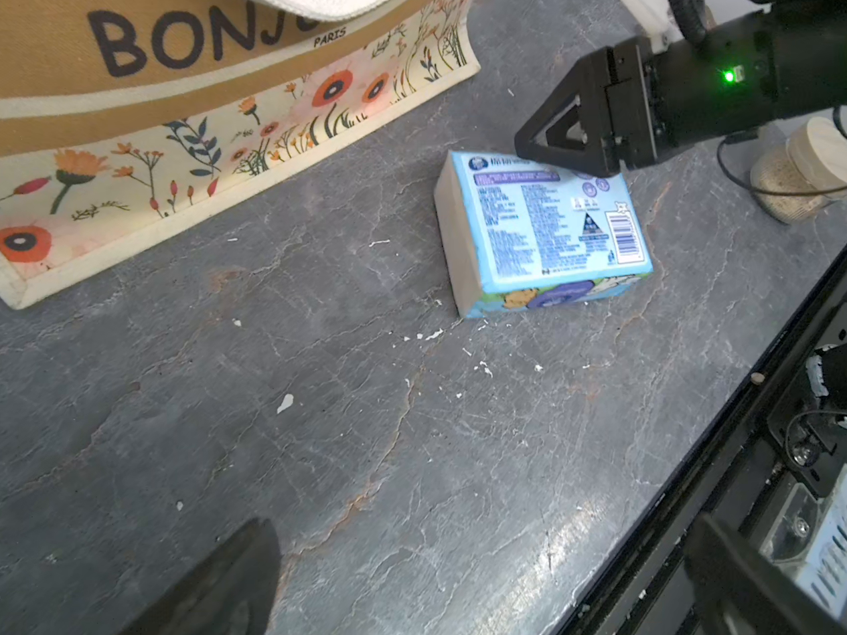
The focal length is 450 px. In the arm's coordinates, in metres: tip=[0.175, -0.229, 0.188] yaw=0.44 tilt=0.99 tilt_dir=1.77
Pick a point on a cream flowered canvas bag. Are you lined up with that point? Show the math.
Cream flowered canvas bag: pixel (57, 46)
Going straight down, the gripper lands at: (371, 528)
Gap right in the image ≈ -0.144 m
Gap up in the image ≈ 0.143 m
Image right, in the arm's axes = (cos(yaw), sin(yaw)) = (cos(0.44), sin(0.44)) = (0.905, 0.426)
Image up, in the arm's axes = (-sin(yaw), cos(yaw)) = (-0.426, 0.905)
Move = gap right × image right + gap up × image up = -0.144 × (0.905, 0.426) + 0.143 × (-0.426, 0.905) = (-0.191, 0.068) m
Target = tip + move = (0.175, -0.229) + (-0.191, 0.068) = (-0.016, -0.161) m
Distance to move = √((-0.191)² + 0.068²) = 0.203 m
Lined up (within 0.02 m)? 0.203 ≥ 0.02, so no
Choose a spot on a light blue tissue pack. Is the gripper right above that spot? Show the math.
Light blue tissue pack: pixel (544, 227)
Going straight down, the gripper lands at: (371, 528)
Gap right in the image ≈ 0.086 m
Gap up in the image ≈ 0.165 m
Image right, in the arm's axes = (cos(yaw), sin(yaw)) = (cos(0.44), sin(0.44)) = (0.905, 0.426)
Image up, in the arm's axes = (-sin(yaw), cos(yaw)) = (-0.426, 0.905)
Move = gap right × image right + gap up × image up = 0.086 × (0.905, 0.426) + 0.165 × (-0.426, 0.905) = (0.008, 0.186) m
Target = tip + move = (0.175, -0.229) + (0.008, 0.186) = (0.183, -0.043) m
Distance to move = √(0.008² + 0.186²) = 0.186 m
Lined up (within 0.02 m)? 0.186 ≥ 0.02, so no
